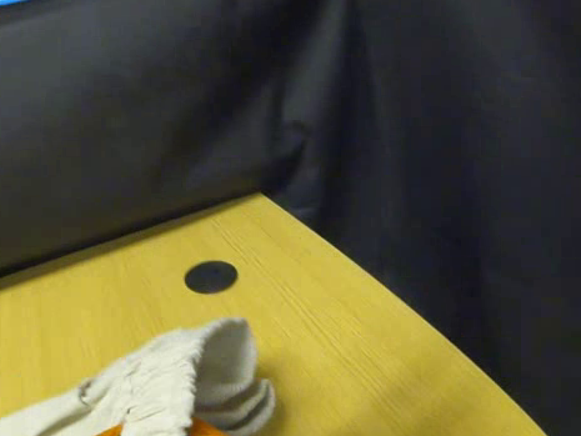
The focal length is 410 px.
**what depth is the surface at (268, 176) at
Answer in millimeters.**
About 569 millimeters

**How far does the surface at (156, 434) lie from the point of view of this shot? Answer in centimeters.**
About 11 centimeters

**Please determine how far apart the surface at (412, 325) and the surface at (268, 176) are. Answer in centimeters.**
About 32 centimeters

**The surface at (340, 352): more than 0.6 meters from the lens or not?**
No

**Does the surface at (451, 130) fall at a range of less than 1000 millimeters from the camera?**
Yes

